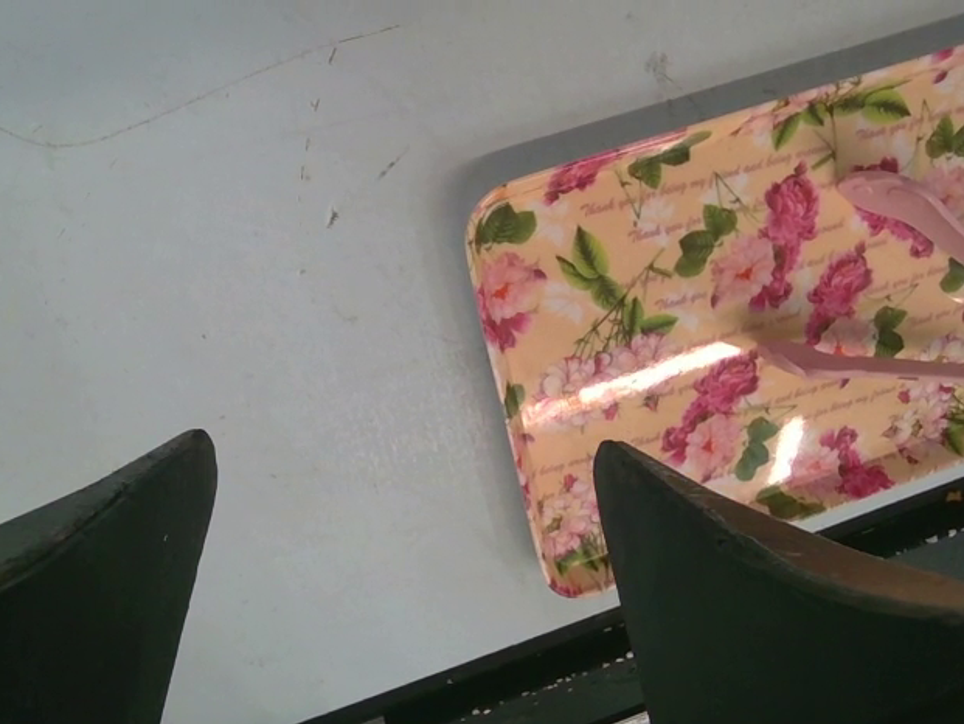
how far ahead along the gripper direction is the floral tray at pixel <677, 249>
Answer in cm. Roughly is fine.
The floral tray at pixel <677, 249> is 16 centimeters ahead.
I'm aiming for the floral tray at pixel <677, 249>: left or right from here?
The floral tray at pixel <677, 249>? right.
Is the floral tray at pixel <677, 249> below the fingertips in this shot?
No.
